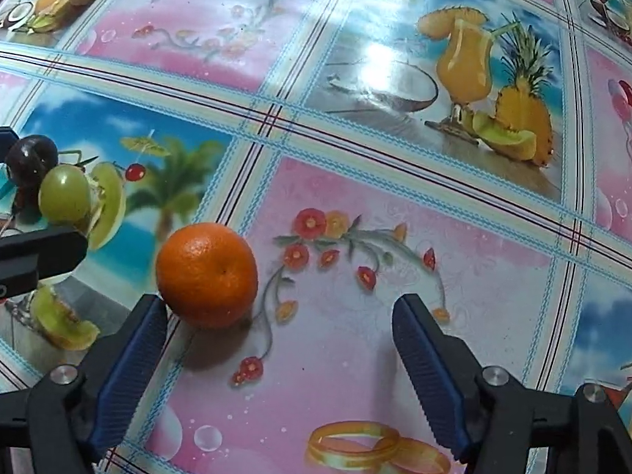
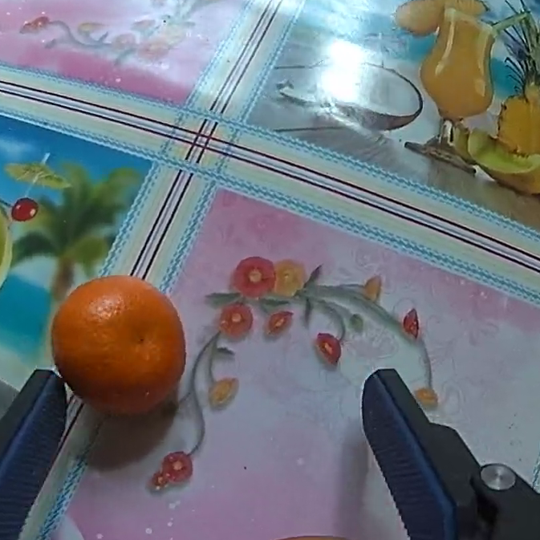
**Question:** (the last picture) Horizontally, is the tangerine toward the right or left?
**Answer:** left

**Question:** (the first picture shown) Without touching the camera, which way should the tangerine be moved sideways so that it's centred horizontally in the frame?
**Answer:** right

